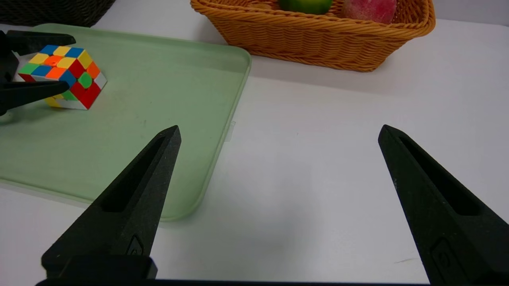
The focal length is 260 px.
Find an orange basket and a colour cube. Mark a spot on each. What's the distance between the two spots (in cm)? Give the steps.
Orange basket: at (335, 42), depth ≈ 32.0 cm
Colour cube: at (62, 62), depth ≈ 30.1 cm
Offset in the image plane ≈ 32.7 cm
Depth offset = 32.0 − 30.1 = 1.9 cm
Distance = √(offset in the image plane² + depth offset²) = √(32.7² + 1.9²) = 32.8 cm
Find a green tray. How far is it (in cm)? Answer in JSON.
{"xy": [175, 78], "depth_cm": 36.3}
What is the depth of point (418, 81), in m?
0.354
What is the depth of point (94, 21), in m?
0.445
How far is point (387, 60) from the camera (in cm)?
37.8
